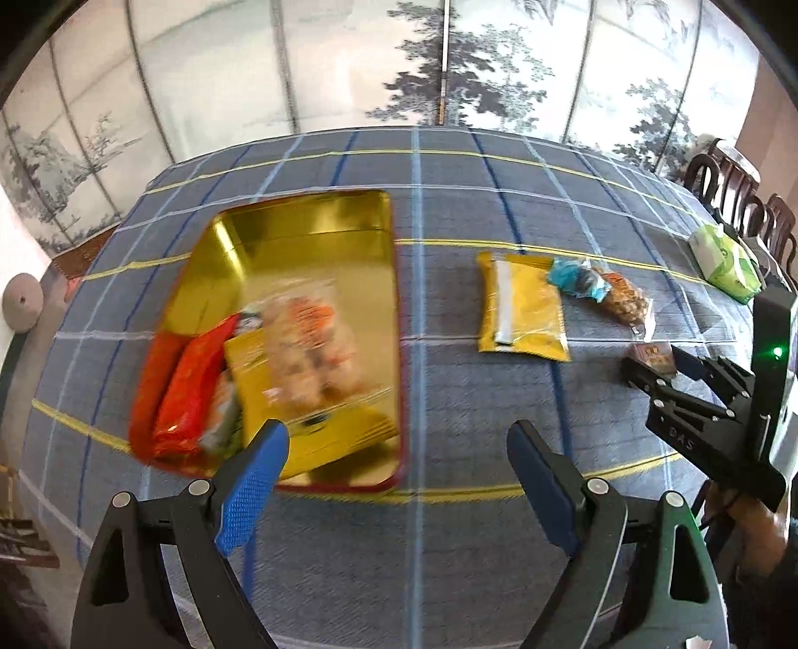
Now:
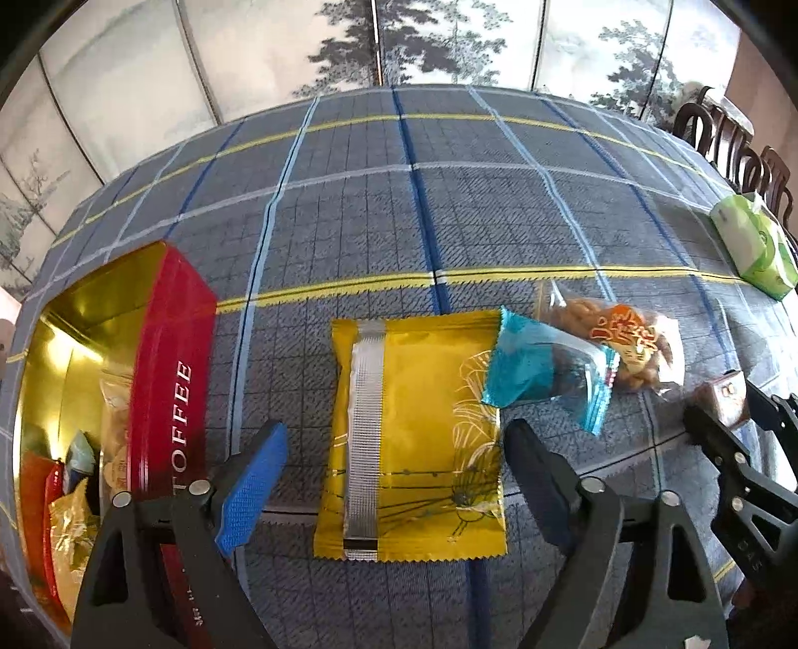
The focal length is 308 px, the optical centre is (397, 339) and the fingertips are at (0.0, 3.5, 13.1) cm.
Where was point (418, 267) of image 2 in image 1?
[511, 241]
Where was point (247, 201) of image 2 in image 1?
[393, 189]
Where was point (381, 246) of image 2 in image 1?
[490, 228]
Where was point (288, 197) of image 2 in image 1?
[424, 192]
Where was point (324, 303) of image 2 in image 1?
[465, 248]
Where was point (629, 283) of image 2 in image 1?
[620, 267]
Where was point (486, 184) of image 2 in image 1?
[541, 207]
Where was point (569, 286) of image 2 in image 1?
[586, 260]
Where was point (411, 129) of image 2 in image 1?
[492, 165]
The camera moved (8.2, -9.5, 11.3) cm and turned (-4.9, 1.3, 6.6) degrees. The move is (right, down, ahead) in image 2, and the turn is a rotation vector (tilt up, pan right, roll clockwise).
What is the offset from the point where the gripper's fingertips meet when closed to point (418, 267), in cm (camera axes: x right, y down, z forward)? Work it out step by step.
In image 1: (511, 241)
Lens distortion: too large to triangulate
Depth: about 15.7 cm
Right of the camera = (x - centre x) * depth / focal length = (418 - 397) * 15.7 / 308 = 1.1 cm
Down from the camera = (y - centre y) * depth / focal length = (267 - 339) * 15.7 / 308 = -3.7 cm
Offset = (right, down, depth) - fingertips = (1.1, -3.7, 15.7) - (0.0, 3.5, 13.1) = (1.1, -7.2, 2.6) cm
Between the fingers? no
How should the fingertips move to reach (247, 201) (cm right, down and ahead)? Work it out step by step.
In image 1: (393, 189)
Lens distortion: too large to triangulate
Depth: about 19.7 cm
Right of the camera: about -11.4 cm
Down from the camera: about -10.5 cm
Offset = (right, down, depth) - fingertips = (-11.4, -10.5, 19.7) - (0.0, 3.5, 13.1) = (-11.4, -14.0, 6.6) cm
Between the fingers? no
